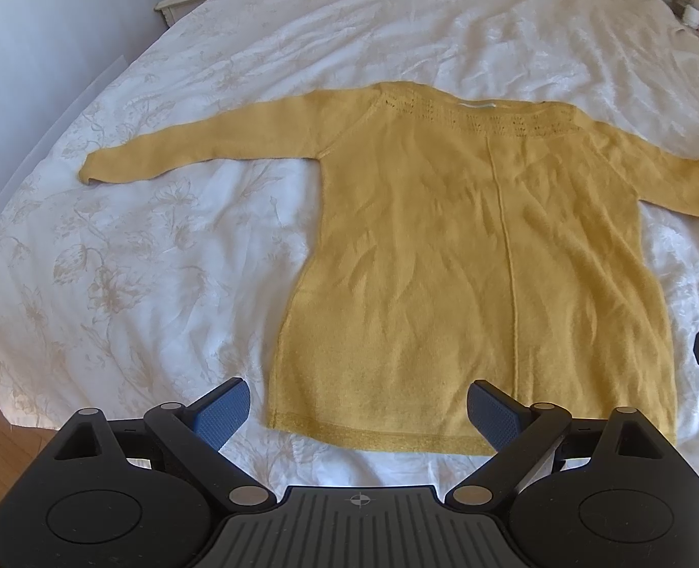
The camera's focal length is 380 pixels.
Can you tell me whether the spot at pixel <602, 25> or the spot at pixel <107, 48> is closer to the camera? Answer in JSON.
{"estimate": "spot at pixel <602, 25>"}

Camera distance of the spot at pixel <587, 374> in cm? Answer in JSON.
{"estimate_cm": 27.6}

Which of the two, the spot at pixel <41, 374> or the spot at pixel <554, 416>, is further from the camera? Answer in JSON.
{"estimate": "spot at pixel <41, 374>"}

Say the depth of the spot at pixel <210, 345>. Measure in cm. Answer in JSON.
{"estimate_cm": 33.0}

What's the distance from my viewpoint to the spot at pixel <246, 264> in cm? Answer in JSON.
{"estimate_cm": 36.8}

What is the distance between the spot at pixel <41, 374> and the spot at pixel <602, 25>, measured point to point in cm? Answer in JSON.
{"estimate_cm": 126.3}

